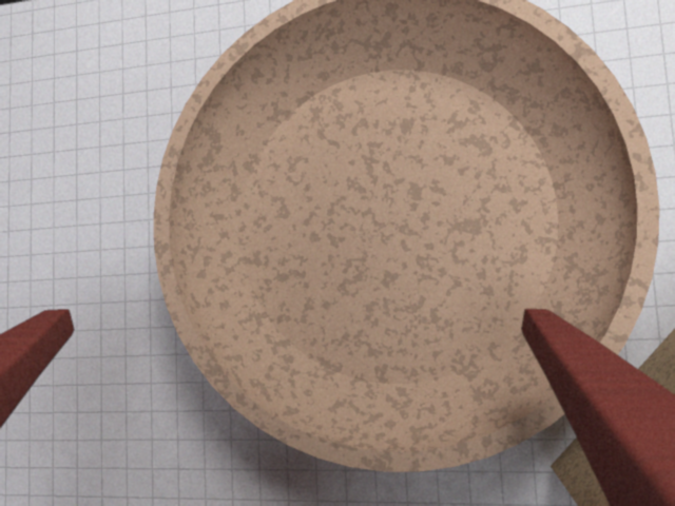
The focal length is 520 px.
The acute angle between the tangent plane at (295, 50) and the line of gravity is 33 degrees.
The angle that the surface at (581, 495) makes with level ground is 90 degrees.
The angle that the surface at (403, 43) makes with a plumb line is 44 degrees.
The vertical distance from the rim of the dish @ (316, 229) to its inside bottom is 2.1 cm.
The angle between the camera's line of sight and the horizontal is 79 degrees.
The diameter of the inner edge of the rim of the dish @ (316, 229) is 12.6 cm.
